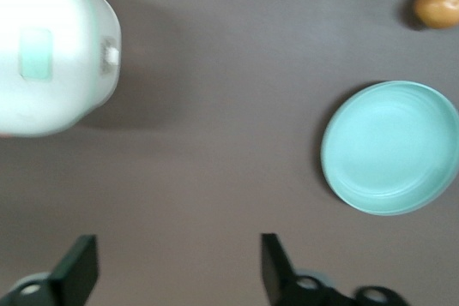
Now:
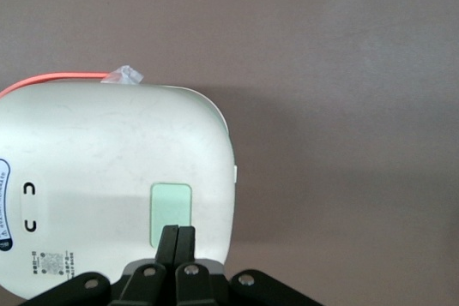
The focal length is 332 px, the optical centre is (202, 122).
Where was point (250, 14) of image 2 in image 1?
out of view
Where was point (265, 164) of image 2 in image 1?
[154, 65]
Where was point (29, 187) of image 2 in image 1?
out of view
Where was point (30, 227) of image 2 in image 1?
out of view
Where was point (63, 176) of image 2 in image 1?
out of view
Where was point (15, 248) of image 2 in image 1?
out of view
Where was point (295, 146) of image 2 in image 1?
[179, 52]
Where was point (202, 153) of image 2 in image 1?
[62, 9]
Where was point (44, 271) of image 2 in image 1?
out of view
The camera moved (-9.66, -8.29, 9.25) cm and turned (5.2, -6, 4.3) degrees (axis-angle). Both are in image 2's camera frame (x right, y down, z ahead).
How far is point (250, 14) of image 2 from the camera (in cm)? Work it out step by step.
In image 1: out of view, so can't triangulate
Depth ≈ 37.1 cm
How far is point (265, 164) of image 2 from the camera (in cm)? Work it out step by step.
In image 1: (154, 65)
Lens distortion: small
Corrected for the turn = (154, 65) rotated by (-5.2, 6, -4.3) degrees = (186, 98)
Disparity in x = 186 − 265 = -79 px
Pixels from centre = 186 − 202 = -16 px
Depth = (focal length × move right − pixels from centre × move ahead) ÷ disparity = (332 × (-9.66) − (-16) × 9.25) ÷ (-79) = (-3207.12 − (-148)) ÷ (-79) = -3059.12 ÷ (-79) = 38.7 cm
